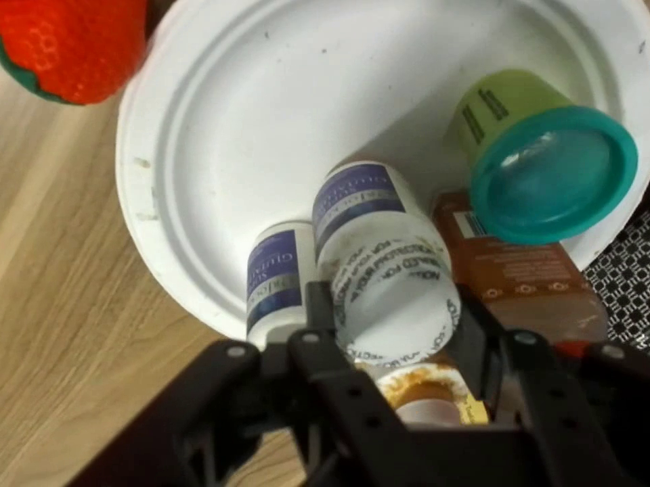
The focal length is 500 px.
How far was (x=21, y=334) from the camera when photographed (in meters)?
0.275

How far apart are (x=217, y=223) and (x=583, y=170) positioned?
14.8cm

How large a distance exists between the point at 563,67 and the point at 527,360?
0.127 metres

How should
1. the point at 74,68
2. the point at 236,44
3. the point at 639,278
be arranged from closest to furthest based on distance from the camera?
the point at 74,68 → the point at 236,44 → the point at 639,278

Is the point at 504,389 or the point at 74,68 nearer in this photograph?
the point at 504,389

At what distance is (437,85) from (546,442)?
0.488 feet

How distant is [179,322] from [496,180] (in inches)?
7.44

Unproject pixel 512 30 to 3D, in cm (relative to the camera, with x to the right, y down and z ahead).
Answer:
(6.8, -7.7, 18.4)

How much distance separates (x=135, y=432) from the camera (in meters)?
0.090

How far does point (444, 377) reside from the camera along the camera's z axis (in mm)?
193

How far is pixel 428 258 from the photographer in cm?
15.5

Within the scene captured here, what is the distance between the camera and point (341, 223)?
18.0cm

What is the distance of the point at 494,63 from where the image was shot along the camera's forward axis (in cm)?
19.4

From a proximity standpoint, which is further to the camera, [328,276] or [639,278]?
[639,278]

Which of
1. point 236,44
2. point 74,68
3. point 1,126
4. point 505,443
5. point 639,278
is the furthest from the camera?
point 639,278

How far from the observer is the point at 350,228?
6.84 inches

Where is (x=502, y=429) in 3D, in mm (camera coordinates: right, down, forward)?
(34, 36, 99)

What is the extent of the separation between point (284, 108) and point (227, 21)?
4.4 cm

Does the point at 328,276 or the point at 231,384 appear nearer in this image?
the point at 231,384

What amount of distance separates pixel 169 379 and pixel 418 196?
19.6cm

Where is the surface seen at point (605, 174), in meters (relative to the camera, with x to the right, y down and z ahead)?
(0.094, -0.023, 0.172)

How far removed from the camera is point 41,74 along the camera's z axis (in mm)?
142

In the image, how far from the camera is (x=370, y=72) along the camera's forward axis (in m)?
0.192
